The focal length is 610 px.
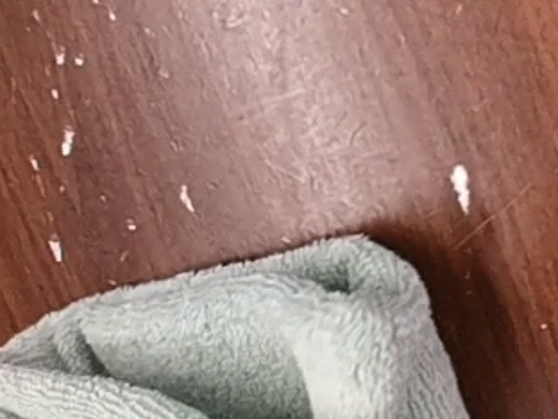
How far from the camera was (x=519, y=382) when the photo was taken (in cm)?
11.6

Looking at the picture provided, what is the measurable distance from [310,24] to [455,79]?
31mm

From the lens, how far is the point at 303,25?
0.119 m

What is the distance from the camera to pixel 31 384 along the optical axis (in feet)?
0.443

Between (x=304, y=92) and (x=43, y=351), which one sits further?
(x=43, y=351)

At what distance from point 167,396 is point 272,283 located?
0.035 metres

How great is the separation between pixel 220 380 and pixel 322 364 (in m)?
0.031

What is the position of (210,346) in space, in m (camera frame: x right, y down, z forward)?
(-0.015, 0.029, 0.128)

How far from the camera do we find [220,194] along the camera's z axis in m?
0.138

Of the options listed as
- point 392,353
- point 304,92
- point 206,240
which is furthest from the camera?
point 206,240

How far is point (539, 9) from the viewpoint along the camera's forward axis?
0.097 metres

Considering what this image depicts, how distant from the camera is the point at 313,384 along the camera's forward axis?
108 millimetres

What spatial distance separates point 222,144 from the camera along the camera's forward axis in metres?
0.134

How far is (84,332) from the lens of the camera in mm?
147

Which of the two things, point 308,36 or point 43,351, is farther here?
point 43,351

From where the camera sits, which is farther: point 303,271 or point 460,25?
point 303,271

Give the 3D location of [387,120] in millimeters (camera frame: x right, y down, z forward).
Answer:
(21, -17, 116)

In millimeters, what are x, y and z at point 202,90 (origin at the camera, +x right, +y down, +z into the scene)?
(-17, -26, 133)

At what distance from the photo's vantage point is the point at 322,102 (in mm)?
121

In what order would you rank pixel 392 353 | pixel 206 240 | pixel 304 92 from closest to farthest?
pixel 392 353 → pixel 304 92 → pixel 206 240

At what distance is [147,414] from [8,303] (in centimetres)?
9.2

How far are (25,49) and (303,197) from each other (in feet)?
0.303
